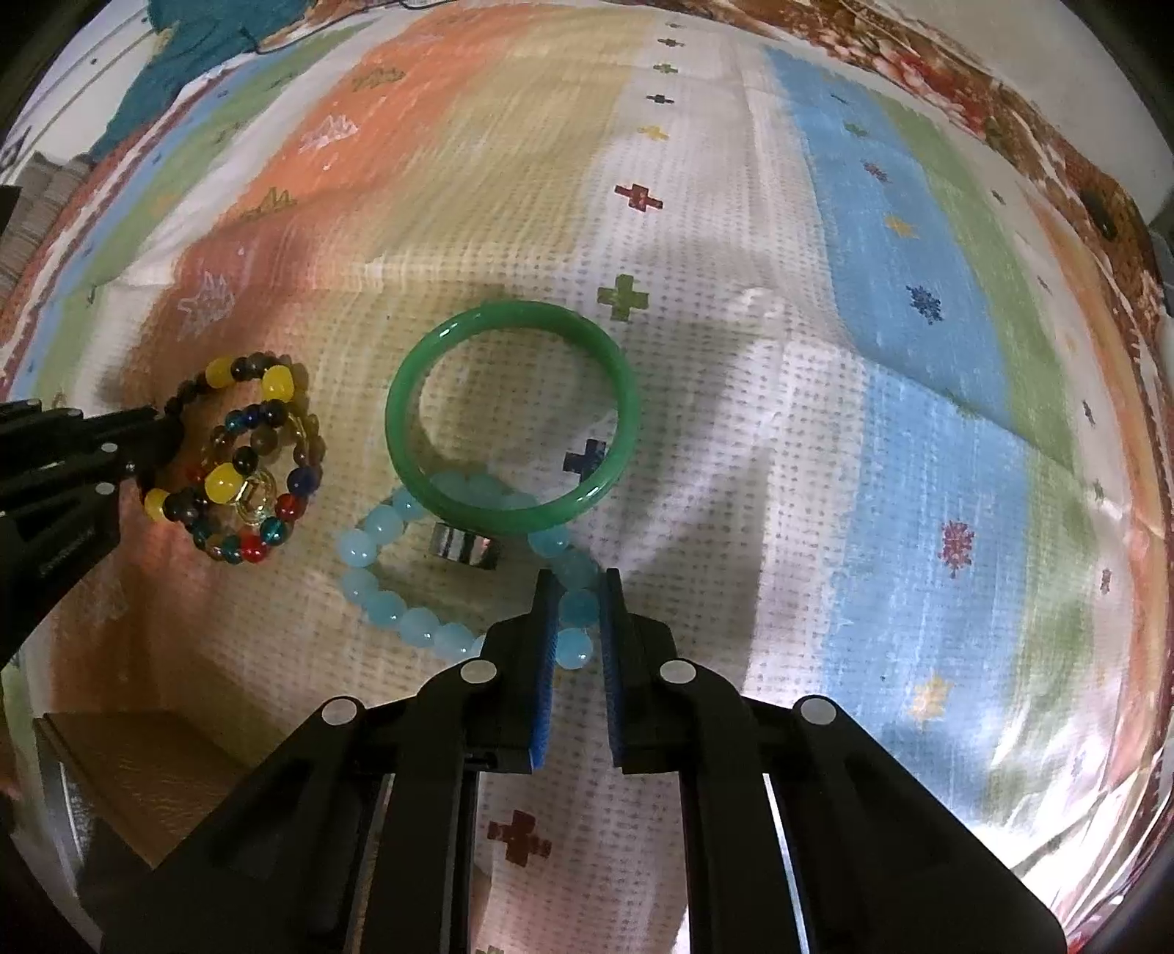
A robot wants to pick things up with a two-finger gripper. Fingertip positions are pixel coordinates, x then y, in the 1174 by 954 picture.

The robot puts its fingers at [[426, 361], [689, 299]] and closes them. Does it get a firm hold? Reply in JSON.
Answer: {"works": false, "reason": "slips"}

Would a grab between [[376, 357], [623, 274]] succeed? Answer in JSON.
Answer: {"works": false, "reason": "slips"}

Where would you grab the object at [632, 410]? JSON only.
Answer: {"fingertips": [[368, 456], [652, 369]]}

